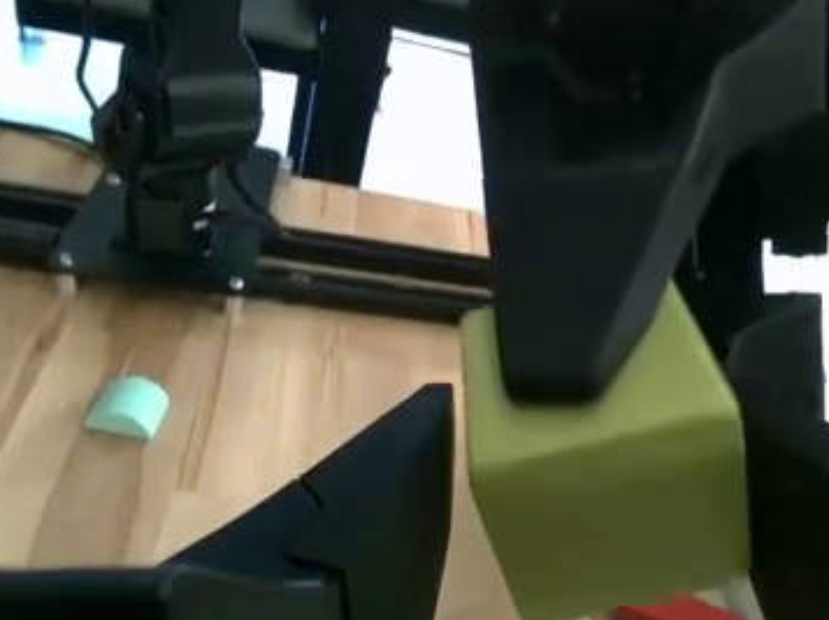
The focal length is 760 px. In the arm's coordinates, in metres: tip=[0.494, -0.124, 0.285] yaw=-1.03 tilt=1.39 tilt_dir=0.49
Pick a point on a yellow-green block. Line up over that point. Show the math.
Yellow-green block: at (607, 479)
Spot straight below the gripper: (593, 409)
Offset right in the image ≈ -0.002 m
Offset up in the image ≈ -0.021 m
Image right, in the arm's axes = (cos(yaw), sin(yaw)) = (cos(-1.03), sin(-1.03)) = (0.515, -0.857)
Image up, in the arm's axes = (-sin(yaw), cos(yaw)) = (0.857, 0.515)
Move = offset right · image right + offset up · image up = -0.002 · (0.515, -0.857) + (-0.021) · (0.857, 0.515) = (-0.019, -0.009) m
Target = tip + move = (0.494, -0.124) + (-0.019, -0.009) = (0.475, -0.133) m
Distance to move = √((-0.019)² + (-0.009)²) = 0.021 m
Lined up to begin with (within 0.02 m)? 0.021 ≥ 0.02, so no
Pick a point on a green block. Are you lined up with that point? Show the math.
Green block: at (126, 412)
Spot straight below the gripper: (593, 409)
Offset right in the image ≈ -0.165 m
Offset up in the image ≈ 0.244 m
Image right, in the arm's axes = (cos(yaw), sin(yaw)) = (cos(-1.03), sin(-1.03)) = (0.515, -0.857)
Image up, in the arm's axes = (-sin(yaw), cos(yaw)) = (0.857, 0.515)
Move = offset right · image right + offset up · image up = -0.165 · (0.515, -0.857) + 0.244 · (0.857, 0.515) = (0.124, 0.267) m
Target = tip + move = (0.494, -0.124) + (0.124, 0.267) = (0.618, 0.143) m
Distance to move = √(0.124² + 0.267²) = 0.294 m
Lined up (within 0.02 m)? 0.294 ≥ 0.02, so no
